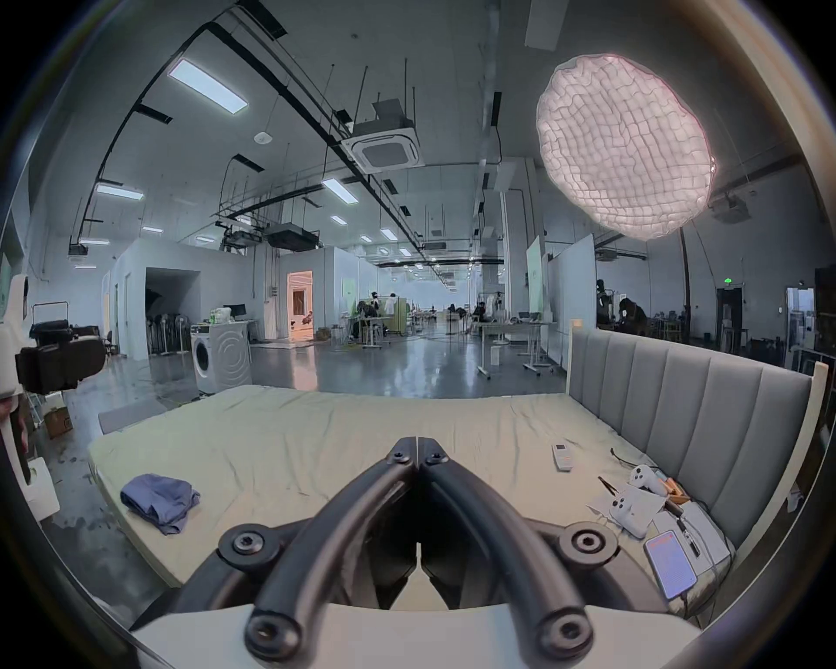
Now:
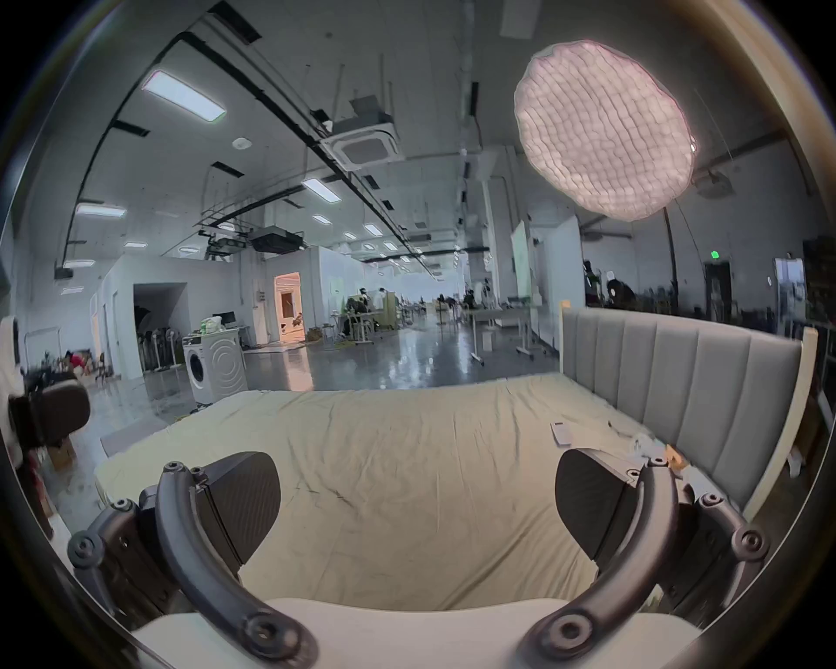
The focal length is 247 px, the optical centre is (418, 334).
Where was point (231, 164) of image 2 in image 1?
[252, 158]
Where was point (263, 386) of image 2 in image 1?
[267, 382]
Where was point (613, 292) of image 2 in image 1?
[624, 312]
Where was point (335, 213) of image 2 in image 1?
[352, 215]
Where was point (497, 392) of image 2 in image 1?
[500, 408]
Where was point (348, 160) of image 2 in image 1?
[368, 163]
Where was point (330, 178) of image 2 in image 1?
[349, 179]
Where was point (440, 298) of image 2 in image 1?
[451, 308]
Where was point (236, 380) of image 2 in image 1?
[240, 373]
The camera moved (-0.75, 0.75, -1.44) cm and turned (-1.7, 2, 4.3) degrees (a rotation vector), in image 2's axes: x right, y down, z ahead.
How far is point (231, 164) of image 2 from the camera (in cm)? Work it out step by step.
Same point in image 1: (252, 158)
Lens distortion: too large to triangulate
Depth by eye ≈ 411.3 cm
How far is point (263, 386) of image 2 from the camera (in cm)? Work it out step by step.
Same point in image 1: (267, 382)
Lens distortion: too large to triangulate
Depth by eye ≈ 302.3 cm
